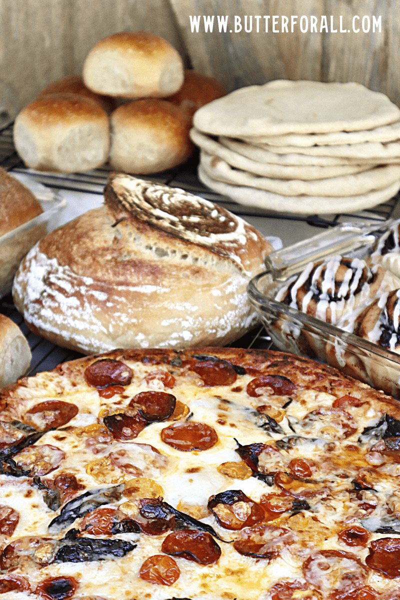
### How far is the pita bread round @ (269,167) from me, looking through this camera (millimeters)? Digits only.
949

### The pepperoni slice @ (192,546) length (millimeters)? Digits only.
35

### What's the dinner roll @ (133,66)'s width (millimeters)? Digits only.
71

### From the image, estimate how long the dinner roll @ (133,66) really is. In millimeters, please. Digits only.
106

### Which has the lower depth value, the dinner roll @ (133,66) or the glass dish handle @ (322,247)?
glass dish handle

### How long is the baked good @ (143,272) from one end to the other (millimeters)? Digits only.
215

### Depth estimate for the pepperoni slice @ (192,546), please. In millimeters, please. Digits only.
596

